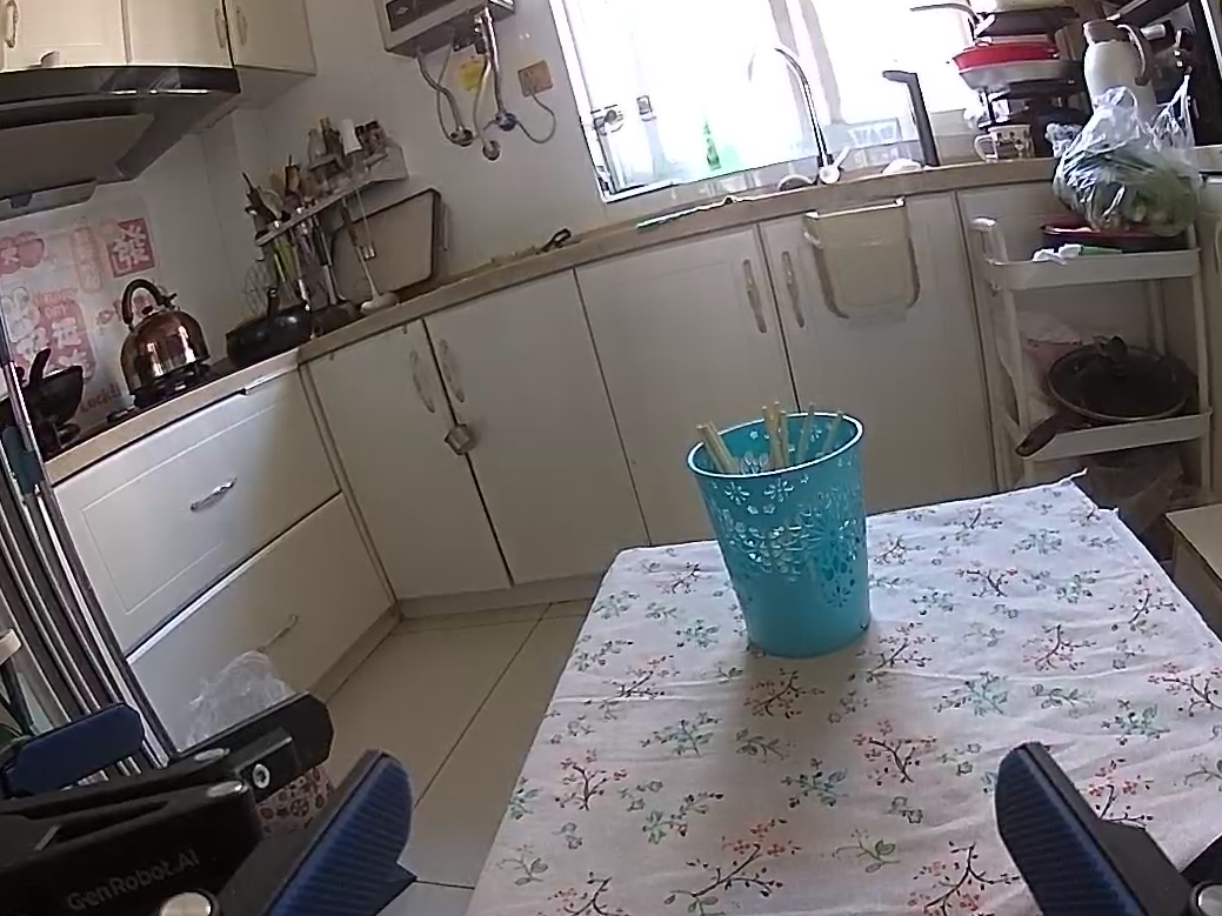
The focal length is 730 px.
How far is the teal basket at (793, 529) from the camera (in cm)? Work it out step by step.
True span ≈ 10.6 cm
Edge pixels: (725, 558), (865, 522)
Apparent span = √((865 - 725)² + (558 - 522)²) = 145 px
Distance = focal length × true span / apparent span = 730 × 10.6 / 145 = 53.4 cm
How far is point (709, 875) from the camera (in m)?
0.372
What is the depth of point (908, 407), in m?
1.327
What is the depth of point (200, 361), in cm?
140.9
